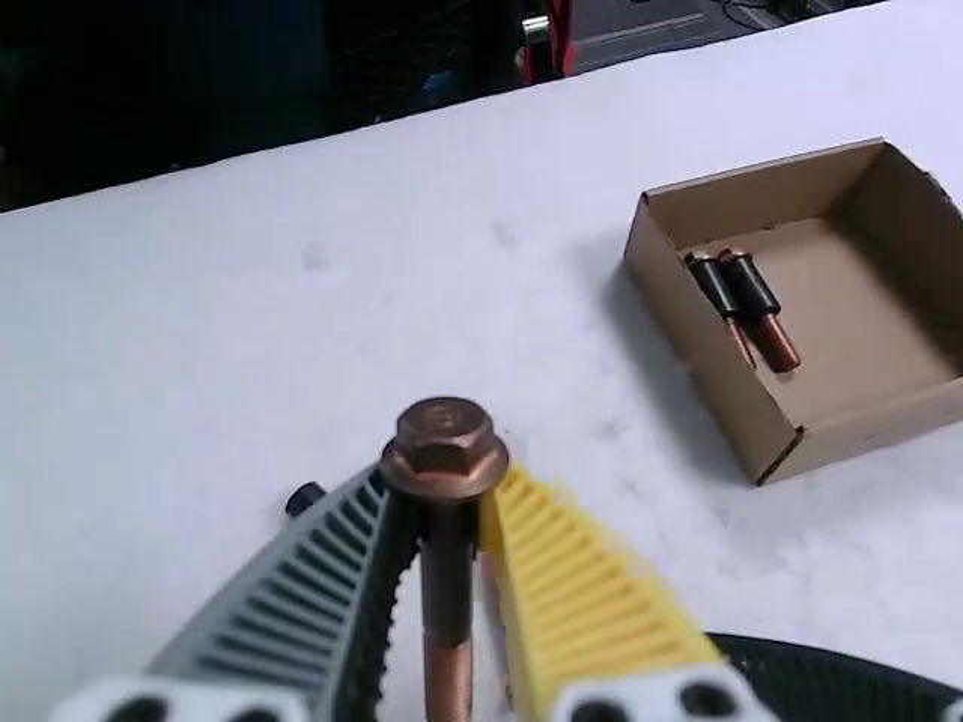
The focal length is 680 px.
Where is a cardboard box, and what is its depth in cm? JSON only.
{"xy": [853, 233], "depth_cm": 40.3}
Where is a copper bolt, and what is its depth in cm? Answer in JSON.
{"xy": [446, 458], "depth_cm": 11.2}
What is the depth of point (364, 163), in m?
0.436
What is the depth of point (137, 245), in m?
0.391
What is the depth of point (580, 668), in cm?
8.3
